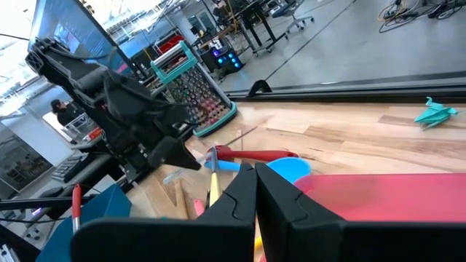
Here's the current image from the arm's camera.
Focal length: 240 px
> Can you tell me whether the red handle near (267, 156) is more than 47 centimeters from the gripper's fingertips in a straight line?
[a] Yes [b] No
[b]
> Comparing the gripper with the blue spoon near (292, 167), is the gripper the one farther to the right?
[a] Yes [b] No
[b]
> Does 55 centimeters of forward motion undershoot the blue spoon near (292, 167), in terms of where the gripper's fingertips end up?
[a] No [b] Yes
[a]
